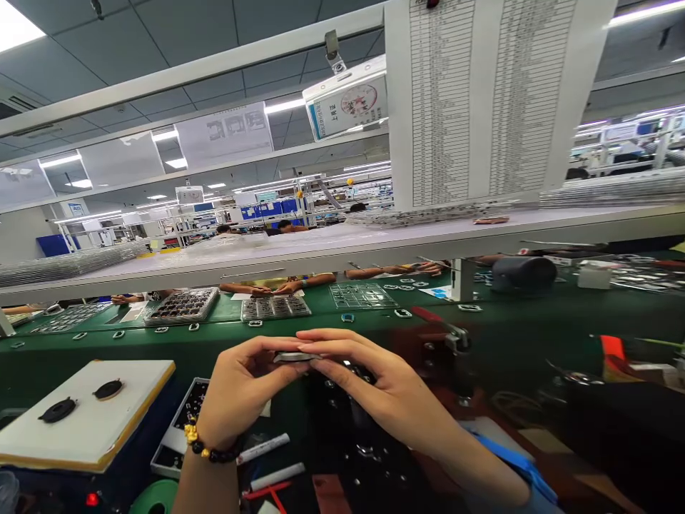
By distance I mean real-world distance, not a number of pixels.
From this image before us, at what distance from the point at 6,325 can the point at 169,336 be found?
3.254ft

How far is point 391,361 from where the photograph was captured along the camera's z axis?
24.1 centimetres

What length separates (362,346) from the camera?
24.1cm

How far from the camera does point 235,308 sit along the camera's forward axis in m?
0.962

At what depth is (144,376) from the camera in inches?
12.66

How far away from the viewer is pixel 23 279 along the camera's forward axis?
0.847ft

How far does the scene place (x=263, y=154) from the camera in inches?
28.30

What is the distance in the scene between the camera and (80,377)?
0.910 ft

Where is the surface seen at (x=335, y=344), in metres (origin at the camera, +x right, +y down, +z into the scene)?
(-0.007, 0.111, 0.235)

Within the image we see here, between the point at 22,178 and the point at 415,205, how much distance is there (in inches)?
48.94

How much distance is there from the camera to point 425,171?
364 millimetres

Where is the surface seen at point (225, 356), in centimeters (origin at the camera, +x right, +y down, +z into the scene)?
(-11.2, 14.0, 20.7)

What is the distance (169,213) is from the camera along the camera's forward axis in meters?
2.766

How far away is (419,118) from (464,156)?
85 mm

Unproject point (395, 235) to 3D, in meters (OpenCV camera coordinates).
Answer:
(0.082, -0.051, 0.488)
